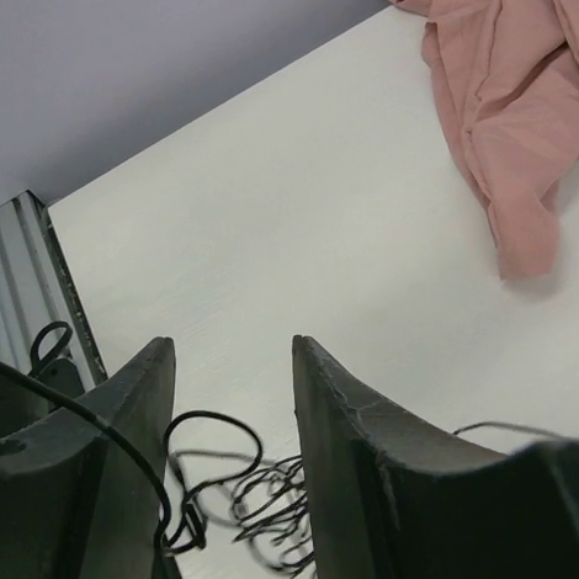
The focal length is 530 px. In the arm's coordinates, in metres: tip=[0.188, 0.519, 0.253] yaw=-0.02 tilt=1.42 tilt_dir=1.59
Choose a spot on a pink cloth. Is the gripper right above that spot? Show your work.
Pink cloth: pixel (552, 60)
Spot straight below the gripper: (332, 487)
Error right in the picture ≈ 0.208 m
Error up in the picture ≈ 0.305 m
Picture right, in the arm's axes = (cos(yaw), sin(yaw)) = (cos(-0.02), sin(-0.02)) = (1.000, -0.020)
Picture up, in the arm's axes = (-sin(yaw), cos(yaw)) = (0.020, 1.000)
Move = error right · picture right + error up · picture up = 0.208 · (1.000, -0.020) + 0.305 · (0.020, 1.000) = (0.214, 0.301) m
Goal = tip + move = (0.188, 0.519) + (0.214, 0.301) = (0.402, 0.820) m
Distance to move = √(0.214² + 0.301²) = 0.369 m
Lined up (within 0.02 m)? 0.369 ≥ 0.02, so no
